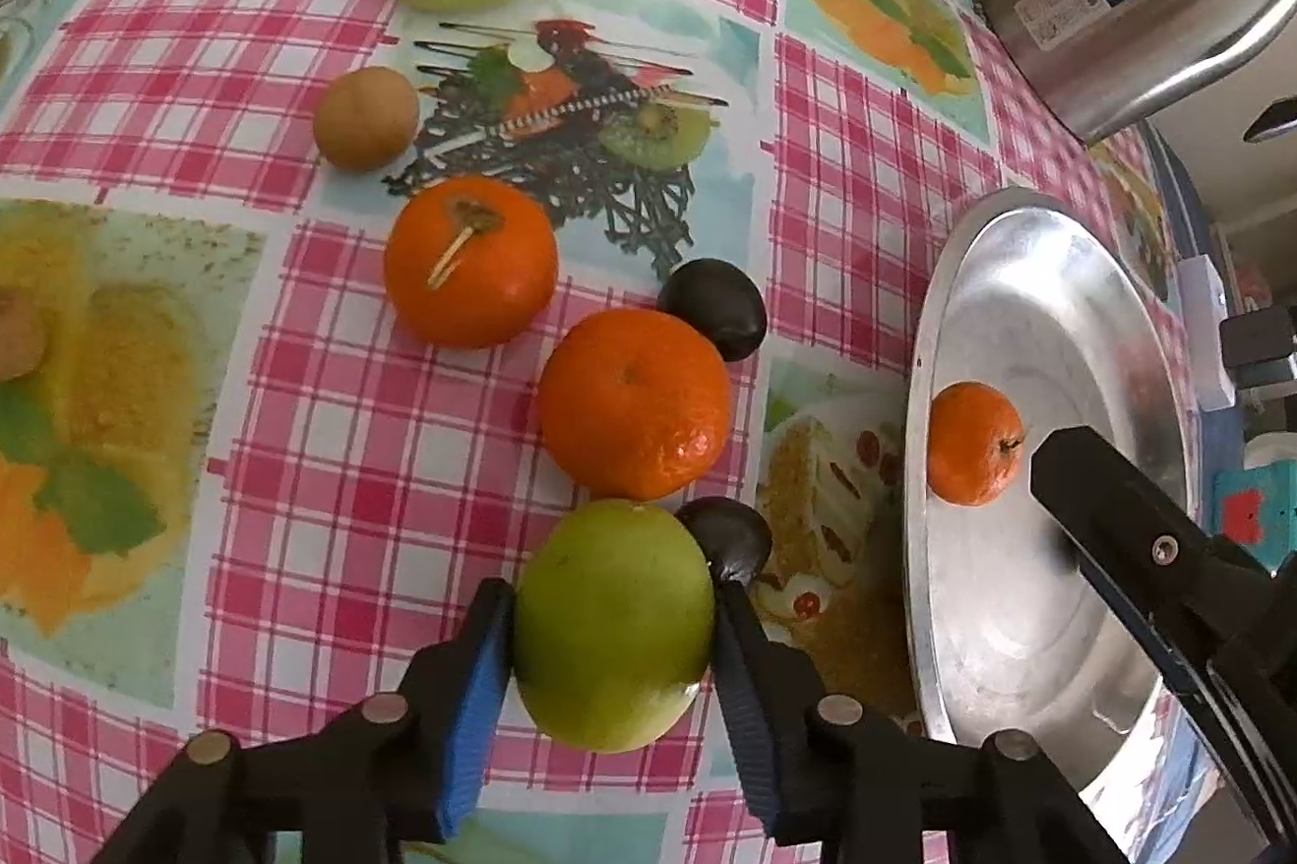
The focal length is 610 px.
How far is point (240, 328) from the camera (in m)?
0.121
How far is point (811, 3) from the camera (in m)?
0.189
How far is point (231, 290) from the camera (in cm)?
12.1
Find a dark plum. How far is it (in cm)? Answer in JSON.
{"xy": [728, 539], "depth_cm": 12.8}
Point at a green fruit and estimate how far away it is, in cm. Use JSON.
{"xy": [613, 623], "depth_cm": 9.8}
